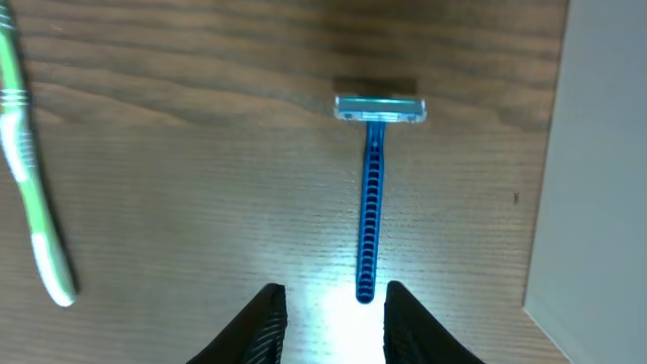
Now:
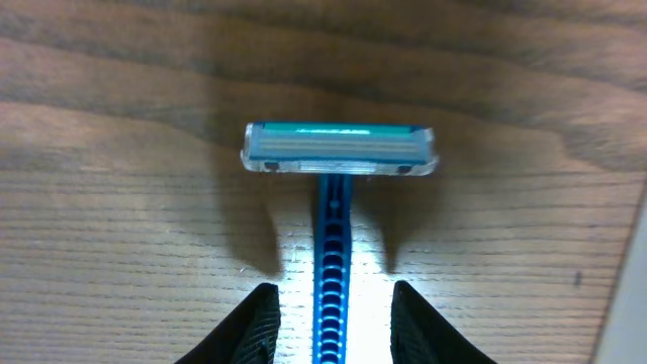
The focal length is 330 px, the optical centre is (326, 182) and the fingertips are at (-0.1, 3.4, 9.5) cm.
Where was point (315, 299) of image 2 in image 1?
[362, 199]
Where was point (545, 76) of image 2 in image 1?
[485, 79]
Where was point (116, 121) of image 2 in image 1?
[263, 100]
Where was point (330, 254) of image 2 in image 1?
[372, 171]
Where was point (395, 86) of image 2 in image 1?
[407, 82]
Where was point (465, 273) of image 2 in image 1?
[448, 192]
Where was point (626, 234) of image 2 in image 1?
[540, 169]
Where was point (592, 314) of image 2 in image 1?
[527, 222]
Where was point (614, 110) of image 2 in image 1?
[524, 98]
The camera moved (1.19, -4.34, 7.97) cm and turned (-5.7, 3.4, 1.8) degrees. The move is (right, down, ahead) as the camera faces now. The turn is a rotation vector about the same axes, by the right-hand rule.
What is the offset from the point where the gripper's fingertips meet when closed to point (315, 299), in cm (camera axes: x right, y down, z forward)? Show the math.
Match in image 1: (362, 199)
Lens distortion: small
With the camera's turn undone = (362, 199) rotated by (5.7, -3.4, -1.8) degrees = (342, 165)
Shift in y = 165 - 299 = -134 px
Pixels from centre = 165 - 182 = -17 px
Depth = (focal length * move down - pixels from centre * move ahead) / shift = (330 * (-4.34) - (-17) * 7.97) / (-134) = (-1432.2 - (-135.49)) / (-134) = -1296.71 / (-134) = 9.7 cm
Right of the camera = (x - centre x) * depth / focal length = (315 - 326) * 9.7 / 330 = -0.3 cm
Down from the camera = (y - centre y) * depth / focal length = (299 - 182) * 9.7 / 330 = 3.4 cm
From the fingertips = (right, down, depth) - fingertips = (-0.3, 3.4, 9.7) - (-0.1, 3.4, 9.5) = (-0.2, 0.0, 0.2) cm
If I closed now, would that point be between the fingertips? yes
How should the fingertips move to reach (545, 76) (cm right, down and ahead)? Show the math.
Match in image 1: (485, 79)
Lens distortion: small
With the camera's turn undone = (485, 79) rotated by (5.7, -3.4, -1.8) degrees = (463, 40)
Shift in x = 463 - 545 = -82 px
Pixels from centre = 463 - 326 = 137 px
Depth = (focal length * move right - pixels from centre * move ahead) / shift = (330 * 1.19 - 137 * 7.97) / (-82) = (392.7 - 1091.89) / (-82) = -699.19 / (-82) = 8.5 cm
Right of the camera = (x - centre x) * depth / focal length = (545 - 326) * 8.5 / 330 = 5.6 cm
Down from the camera = (y - centre y) * depth / focal length = (76 - 182) * 8.5 / 330 = -2.7 cm
From the fingertips = (right, down, depth) - fingertips = (5.6, -2.7, 8.5) - (-0.1, 3.4, 9.5) = (5.7, -6.1, -1.0) cm
If I closed now, would that point be between the fingertips? no
